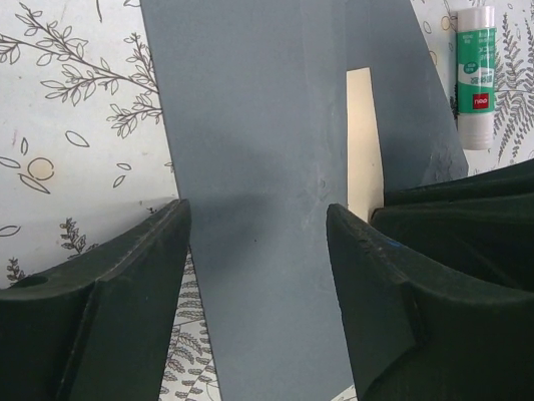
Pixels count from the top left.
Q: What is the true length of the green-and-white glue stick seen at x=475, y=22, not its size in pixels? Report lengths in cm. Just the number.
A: 8.1
